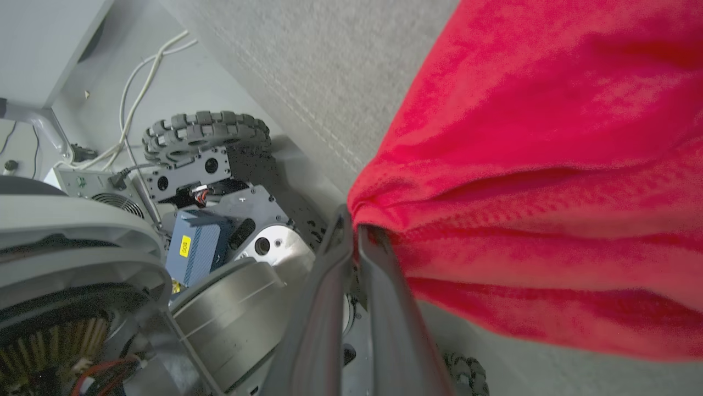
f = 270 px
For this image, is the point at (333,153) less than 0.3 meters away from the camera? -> Yes
